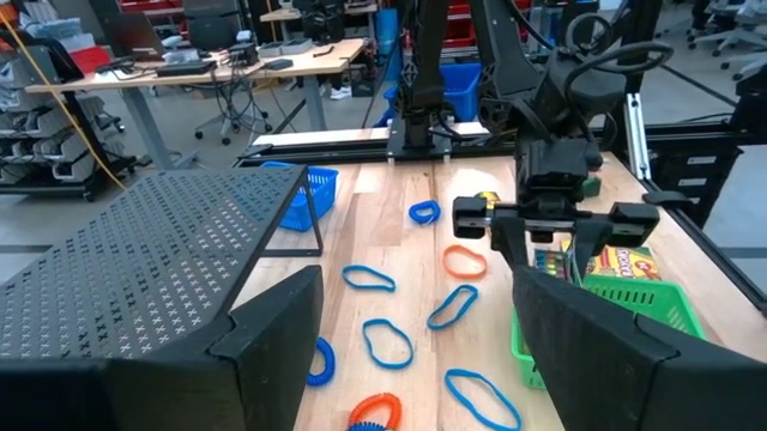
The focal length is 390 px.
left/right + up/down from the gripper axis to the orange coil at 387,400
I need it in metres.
0.010 left; 0.223 down
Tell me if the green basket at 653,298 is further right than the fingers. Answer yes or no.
Yes
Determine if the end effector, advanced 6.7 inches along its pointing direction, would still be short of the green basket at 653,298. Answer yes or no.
Yes
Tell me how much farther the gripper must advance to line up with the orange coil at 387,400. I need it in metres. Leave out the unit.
0.180
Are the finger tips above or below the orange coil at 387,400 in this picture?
Above
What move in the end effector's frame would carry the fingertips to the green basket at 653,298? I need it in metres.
0.254 right; 0.149 down; 0.236 forward
